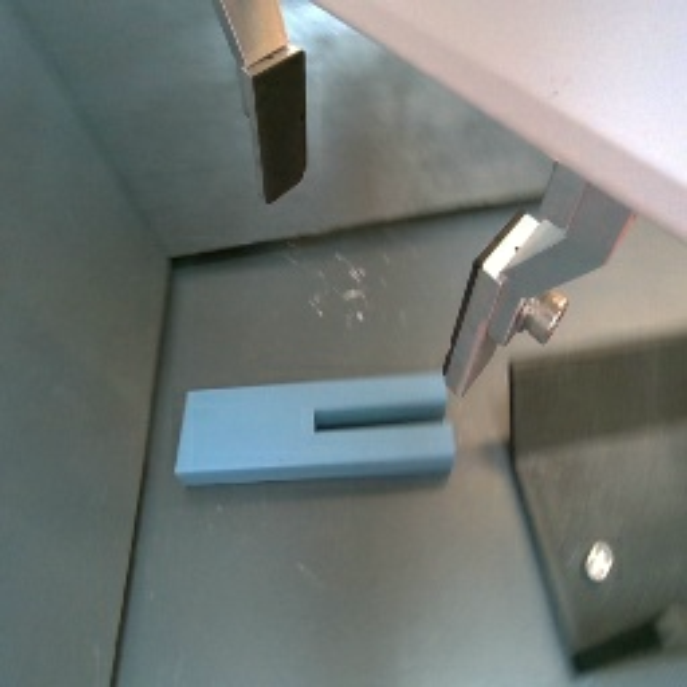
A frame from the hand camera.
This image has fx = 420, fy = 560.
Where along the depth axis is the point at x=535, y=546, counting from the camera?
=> ~0.209 metres
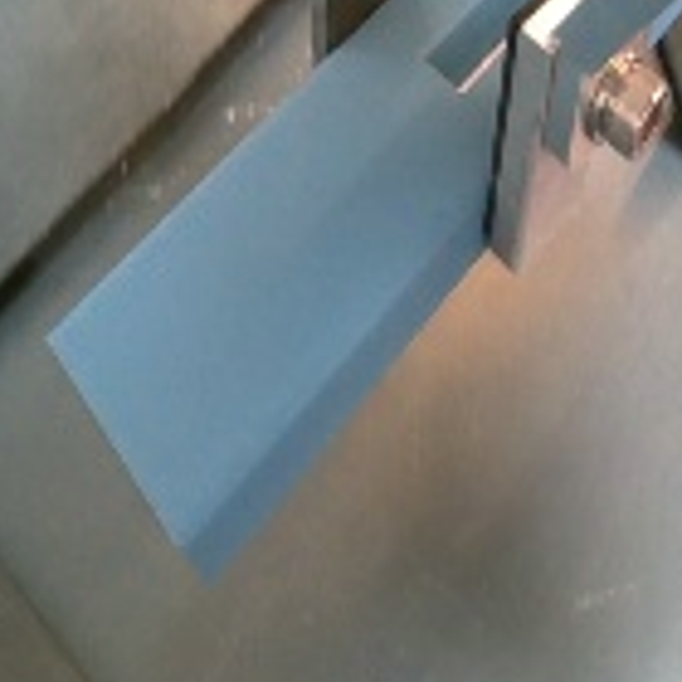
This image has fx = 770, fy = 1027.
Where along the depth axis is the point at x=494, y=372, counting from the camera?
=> ~0.218 metres
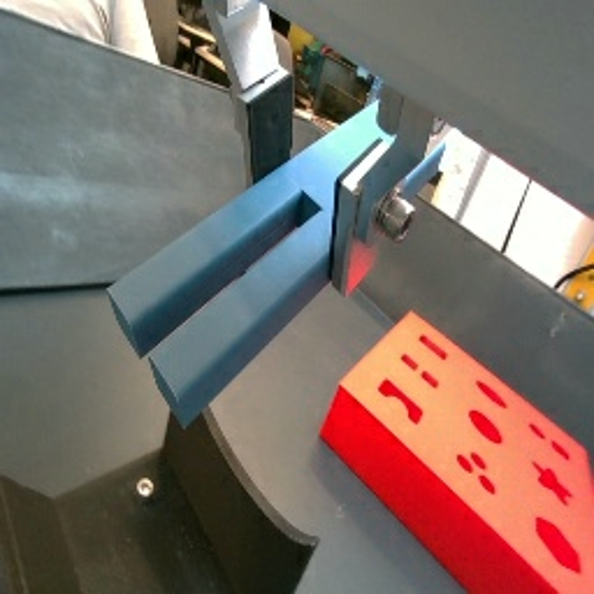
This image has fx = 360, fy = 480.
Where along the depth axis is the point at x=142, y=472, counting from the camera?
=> ~0.240 metres
